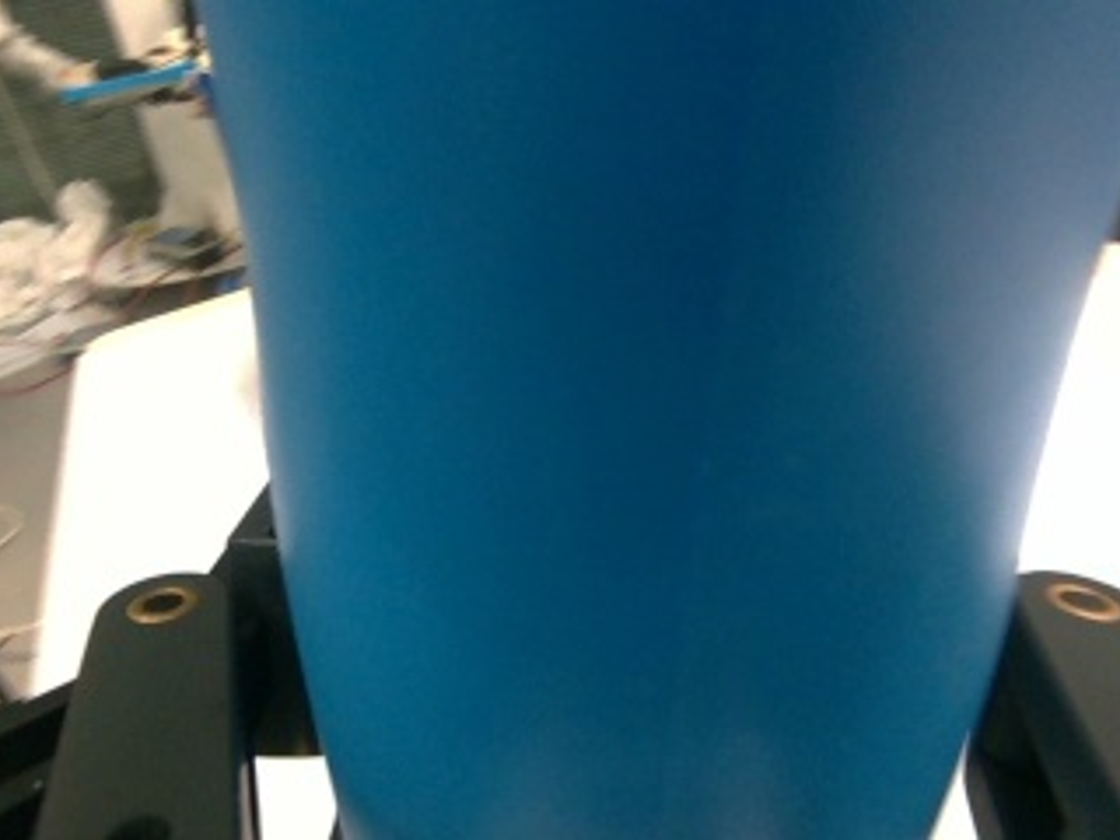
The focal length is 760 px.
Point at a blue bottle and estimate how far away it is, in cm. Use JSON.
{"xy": [673, 243], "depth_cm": 3.9}
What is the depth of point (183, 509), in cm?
33.8
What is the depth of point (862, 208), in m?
0.039
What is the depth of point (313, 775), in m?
0.217
